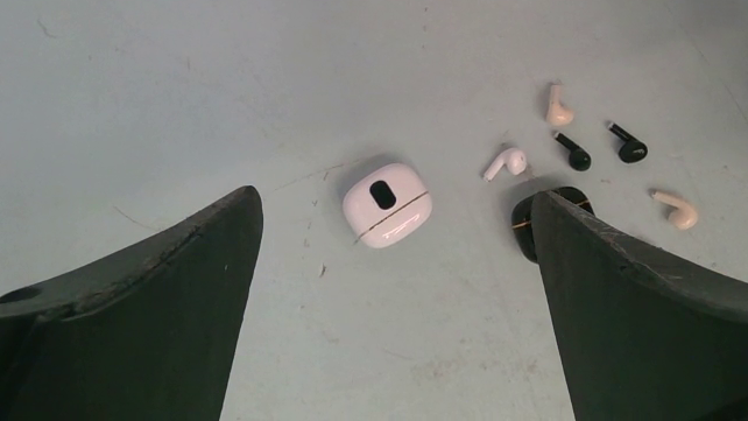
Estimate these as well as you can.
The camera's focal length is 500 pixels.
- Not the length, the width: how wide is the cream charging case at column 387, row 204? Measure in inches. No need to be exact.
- I'd put it at 2 inches.
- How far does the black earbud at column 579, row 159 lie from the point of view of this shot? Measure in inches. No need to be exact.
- The camera is 13 inches from the black earbud at column 579, row 159.
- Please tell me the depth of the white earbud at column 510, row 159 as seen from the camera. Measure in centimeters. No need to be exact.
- About 34 centimeters from the camera.
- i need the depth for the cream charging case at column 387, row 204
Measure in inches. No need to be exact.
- It's roughly 12 inches from the lens.
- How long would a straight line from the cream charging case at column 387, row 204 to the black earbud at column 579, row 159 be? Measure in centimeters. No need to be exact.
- Approximately 14 centimeters.
